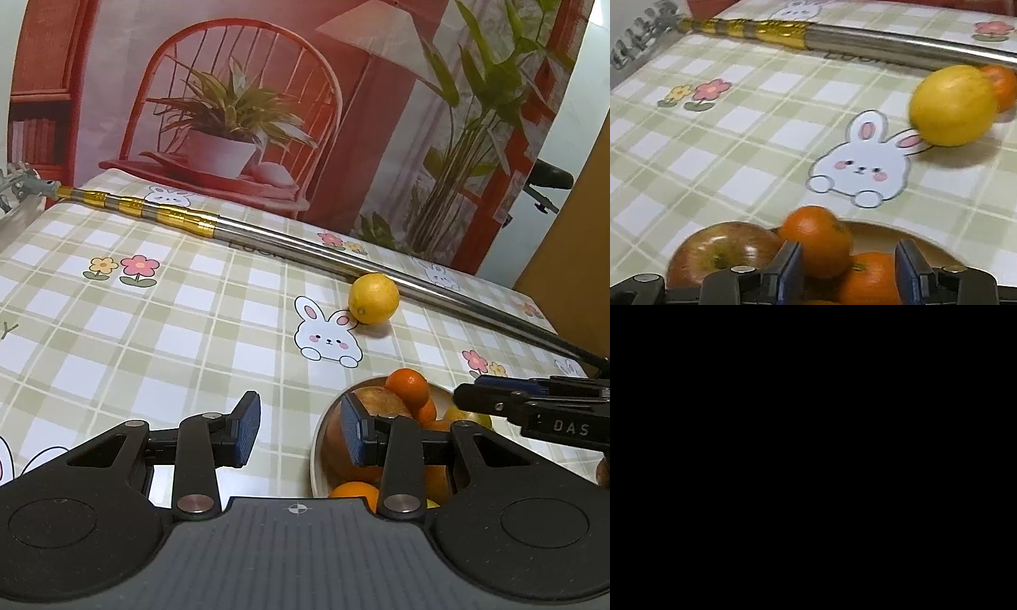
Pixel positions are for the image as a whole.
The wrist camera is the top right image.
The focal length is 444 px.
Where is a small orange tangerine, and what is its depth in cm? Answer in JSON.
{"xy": [1003, 86], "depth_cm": 31.8}
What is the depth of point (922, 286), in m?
0.10
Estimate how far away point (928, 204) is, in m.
0.28
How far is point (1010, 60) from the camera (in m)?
0.34
